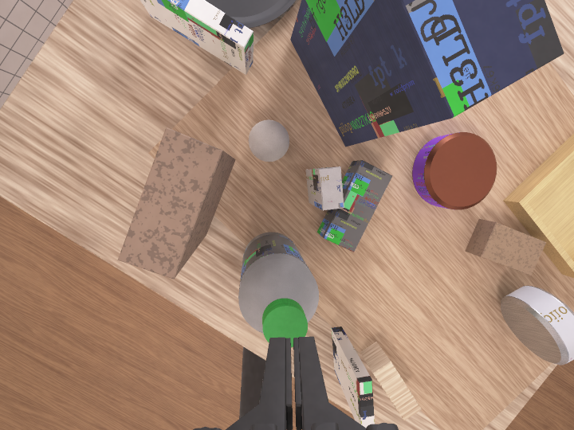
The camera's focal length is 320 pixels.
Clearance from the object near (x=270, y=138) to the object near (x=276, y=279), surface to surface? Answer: 8.0 centimetres
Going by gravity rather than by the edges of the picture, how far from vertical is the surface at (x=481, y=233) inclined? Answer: 0°
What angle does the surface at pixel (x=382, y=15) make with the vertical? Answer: 0°
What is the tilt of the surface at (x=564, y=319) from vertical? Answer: 55°
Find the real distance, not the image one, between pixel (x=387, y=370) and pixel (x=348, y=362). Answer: 6.9 centimetres
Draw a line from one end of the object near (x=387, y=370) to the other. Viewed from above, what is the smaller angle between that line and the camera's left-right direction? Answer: 57°
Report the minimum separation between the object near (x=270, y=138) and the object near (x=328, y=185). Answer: 3.0 centimetres
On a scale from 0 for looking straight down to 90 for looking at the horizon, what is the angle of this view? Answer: 10°
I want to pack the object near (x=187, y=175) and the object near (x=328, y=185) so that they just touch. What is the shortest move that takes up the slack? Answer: 7.9 centimetres
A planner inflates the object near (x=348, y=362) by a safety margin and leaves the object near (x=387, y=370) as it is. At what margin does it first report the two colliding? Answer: 2.1 centimetres
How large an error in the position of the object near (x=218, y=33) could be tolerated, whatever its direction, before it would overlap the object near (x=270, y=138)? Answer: 5.4 centimetres
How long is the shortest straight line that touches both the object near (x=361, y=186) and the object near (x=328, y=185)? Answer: 0.7 centimetres
